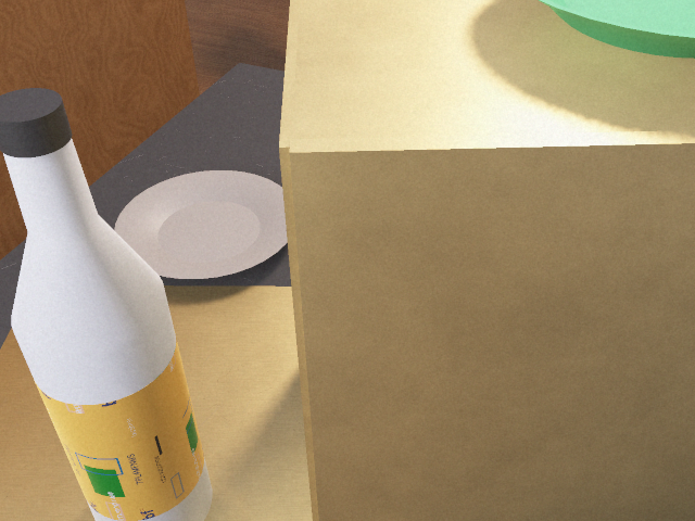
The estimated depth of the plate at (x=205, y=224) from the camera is 751 mm.
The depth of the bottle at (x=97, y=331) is 369 mm.
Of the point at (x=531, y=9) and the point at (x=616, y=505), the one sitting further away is the point at (x=616, y=505).
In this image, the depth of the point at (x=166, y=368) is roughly 412 mm.
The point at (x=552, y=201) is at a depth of 251 mm.
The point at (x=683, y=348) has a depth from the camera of 302 mm.
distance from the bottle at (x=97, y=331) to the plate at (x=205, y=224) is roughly 389 mm
